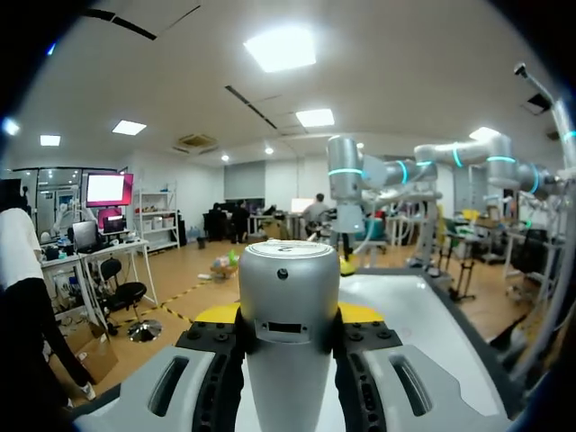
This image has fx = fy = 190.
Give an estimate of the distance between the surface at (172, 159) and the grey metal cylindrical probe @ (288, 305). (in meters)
~5.63 metres
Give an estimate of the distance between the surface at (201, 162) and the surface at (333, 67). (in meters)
~4.83 metres
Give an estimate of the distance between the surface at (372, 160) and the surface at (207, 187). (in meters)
~5.75 metres
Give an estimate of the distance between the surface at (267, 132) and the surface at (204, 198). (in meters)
~2.95 metres
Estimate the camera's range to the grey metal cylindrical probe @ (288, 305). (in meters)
~0.07 metres
